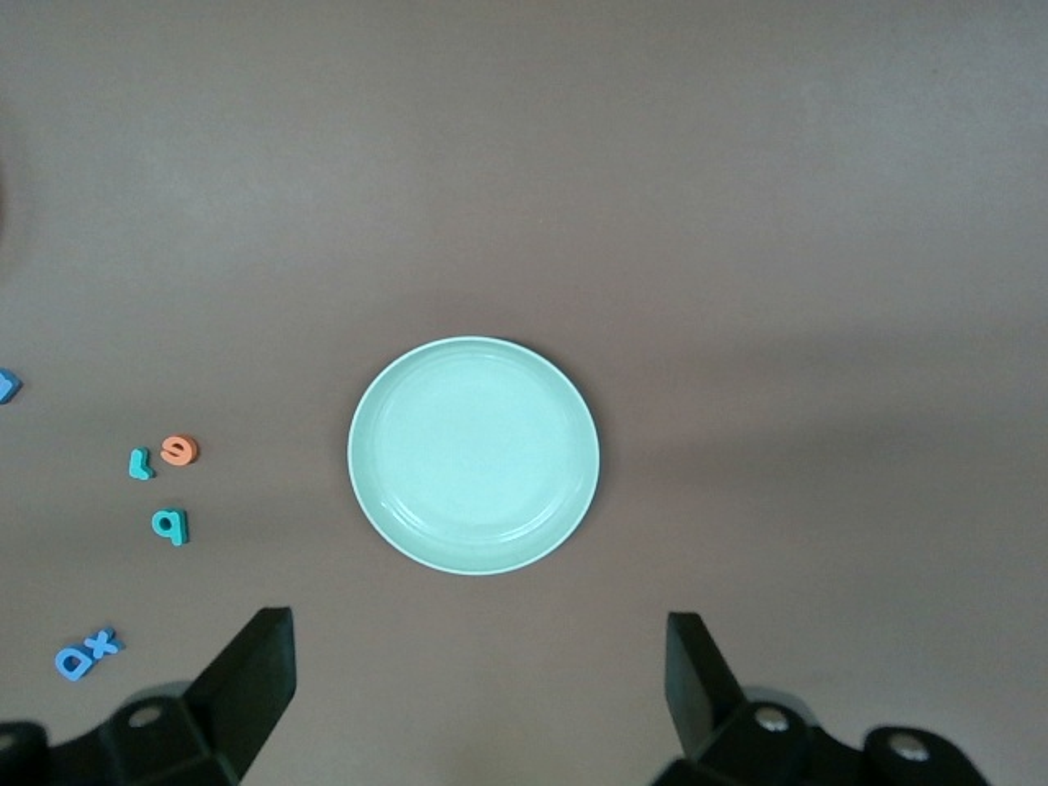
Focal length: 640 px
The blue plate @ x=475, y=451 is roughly one hundred ninety-nine millimetres across.
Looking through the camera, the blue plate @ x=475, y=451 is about five hundred twenty-two millimetres away.
